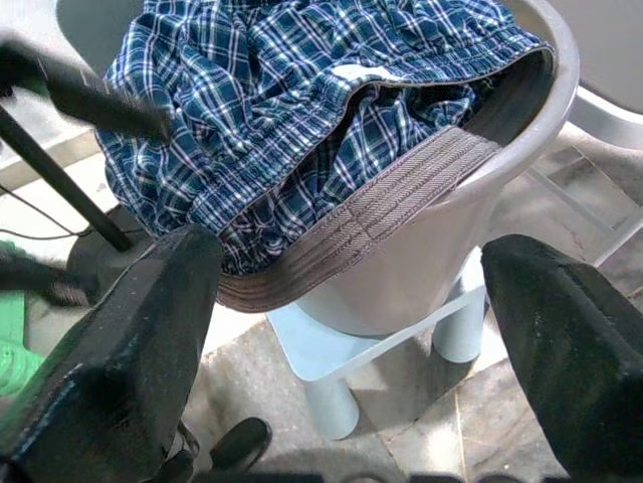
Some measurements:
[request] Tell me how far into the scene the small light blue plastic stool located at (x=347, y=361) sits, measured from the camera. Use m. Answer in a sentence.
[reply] The estimated depth of the small light blue plastic stool located at (x=347, y=361) from the camera is 0.479 m.
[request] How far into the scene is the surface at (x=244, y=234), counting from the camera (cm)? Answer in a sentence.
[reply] In this image, the depth of the surface at (x=244, y=234) is roughly 21.9 cm.
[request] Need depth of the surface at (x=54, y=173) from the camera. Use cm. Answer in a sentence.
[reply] The camera is separated from the surface at (x=54, y=173) by 81.8 cm.
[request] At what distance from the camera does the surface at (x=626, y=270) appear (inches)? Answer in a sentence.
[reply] Measured from the camera, the surface at (x=626, y=270) is 30.8 in away.
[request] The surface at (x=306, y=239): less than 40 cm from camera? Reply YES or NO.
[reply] YES
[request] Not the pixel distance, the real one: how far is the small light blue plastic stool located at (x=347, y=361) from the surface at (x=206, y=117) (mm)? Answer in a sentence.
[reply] Measured point to point, the small light blue plastic stool located at (x=347, y=361) and the surface at (x=206, y=117) are 341 mm apart.
